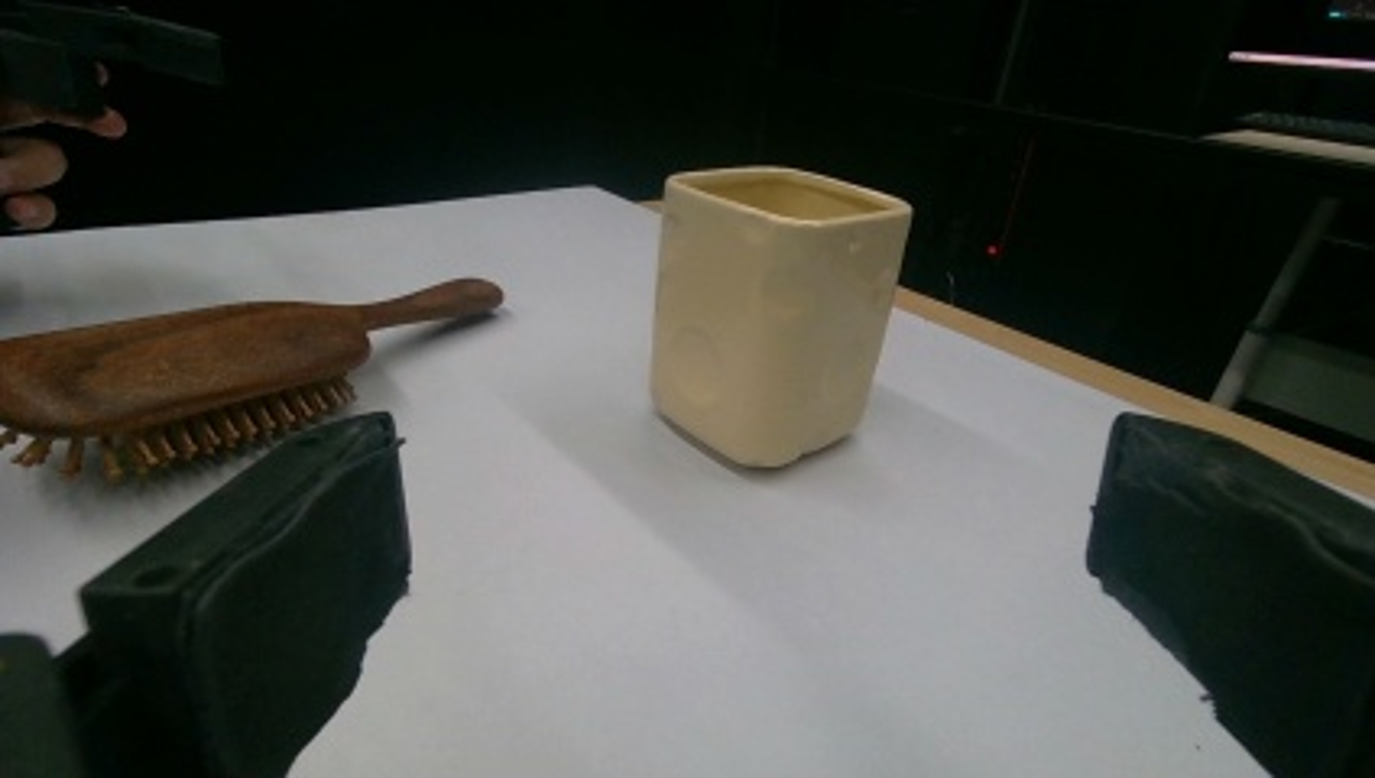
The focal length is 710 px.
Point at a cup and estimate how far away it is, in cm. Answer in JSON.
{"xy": [786, 238], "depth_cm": 24.5}
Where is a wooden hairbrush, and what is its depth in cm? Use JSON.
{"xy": [183, 384], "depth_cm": 25.4}
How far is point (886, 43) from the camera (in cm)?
153.5
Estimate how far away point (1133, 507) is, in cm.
7.7
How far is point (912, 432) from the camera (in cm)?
34.5
